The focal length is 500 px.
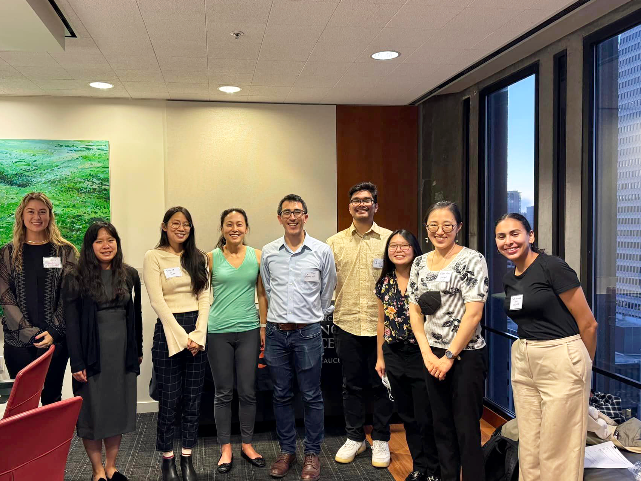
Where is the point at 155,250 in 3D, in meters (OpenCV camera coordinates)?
(-0.98, 0.06, 2.92)

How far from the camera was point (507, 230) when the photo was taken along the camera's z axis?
2.38 m

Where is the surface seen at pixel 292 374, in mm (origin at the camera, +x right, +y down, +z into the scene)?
(-182, 857, 3194)

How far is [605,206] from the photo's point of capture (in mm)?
3005

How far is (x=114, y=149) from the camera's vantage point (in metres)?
4.41

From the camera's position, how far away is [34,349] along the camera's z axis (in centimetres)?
285

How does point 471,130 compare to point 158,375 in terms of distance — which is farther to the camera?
point 471,130

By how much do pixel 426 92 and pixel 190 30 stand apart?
2.27 metres

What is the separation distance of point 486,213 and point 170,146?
2.81 meters

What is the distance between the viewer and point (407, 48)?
3184 mm

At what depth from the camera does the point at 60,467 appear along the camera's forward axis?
1.61 m

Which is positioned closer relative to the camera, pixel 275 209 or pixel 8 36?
pixel 8 36

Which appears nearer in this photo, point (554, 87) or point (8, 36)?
point (8, 36)

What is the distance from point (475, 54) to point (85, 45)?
8.18ft

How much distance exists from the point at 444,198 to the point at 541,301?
242cm

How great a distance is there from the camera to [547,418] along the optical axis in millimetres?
2295

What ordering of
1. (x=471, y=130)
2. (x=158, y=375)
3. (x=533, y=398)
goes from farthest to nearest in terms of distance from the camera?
(x=471, y=130) → (x=158, y=375) → (x=533, y=398)

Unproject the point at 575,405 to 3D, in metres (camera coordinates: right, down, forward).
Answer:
(1.12, 0.72, 2.26)

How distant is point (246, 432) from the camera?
3.26 meters

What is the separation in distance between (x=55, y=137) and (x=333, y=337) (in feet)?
9.74

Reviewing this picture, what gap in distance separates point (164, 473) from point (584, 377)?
237cm

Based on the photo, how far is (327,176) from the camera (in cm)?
474

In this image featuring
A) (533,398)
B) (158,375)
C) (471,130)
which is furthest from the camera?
(471,130)
